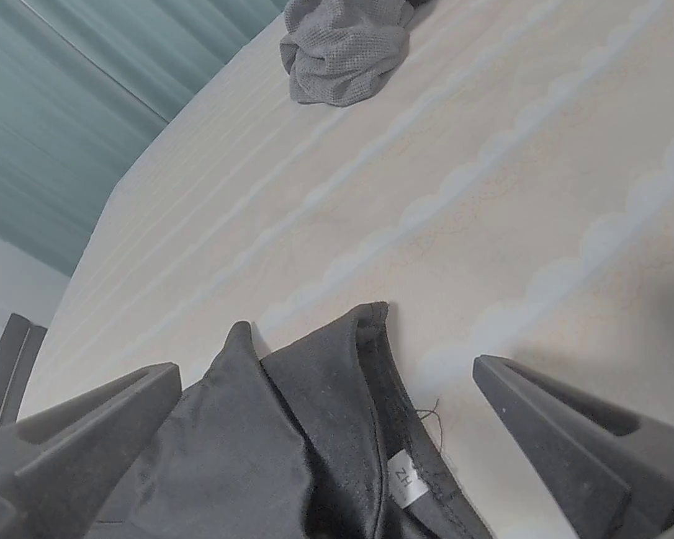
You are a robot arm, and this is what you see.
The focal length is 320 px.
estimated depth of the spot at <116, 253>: 62 cm
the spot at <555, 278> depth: 12 cm
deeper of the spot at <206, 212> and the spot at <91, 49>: the spot at <91, 49>
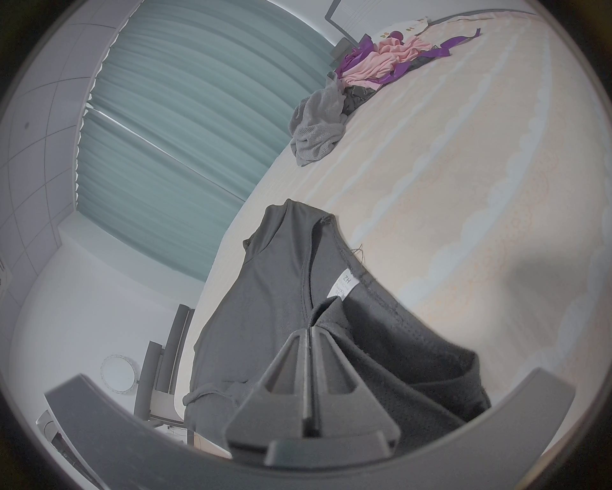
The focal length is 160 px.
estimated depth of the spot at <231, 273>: 50 cm
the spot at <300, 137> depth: 31 cm
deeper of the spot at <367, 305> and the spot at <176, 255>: the spot at <176, 255>
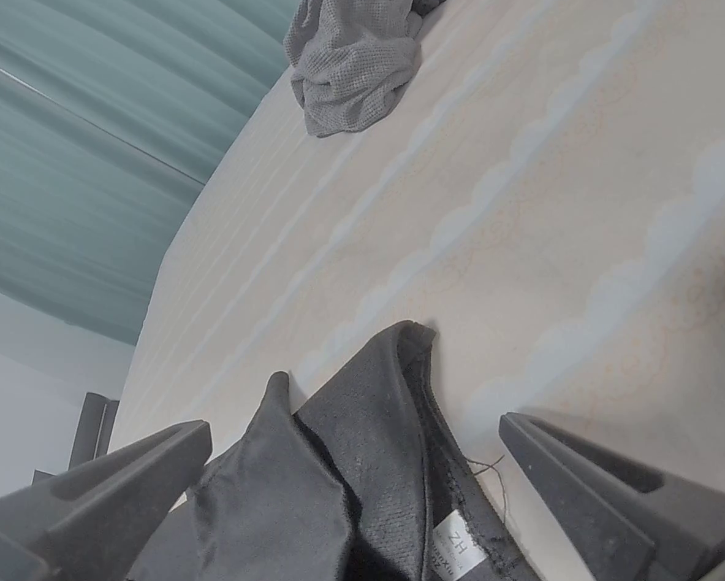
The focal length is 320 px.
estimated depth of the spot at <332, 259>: 22 cm
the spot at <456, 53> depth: 20 cm
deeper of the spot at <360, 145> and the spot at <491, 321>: the spot at <360, 145>
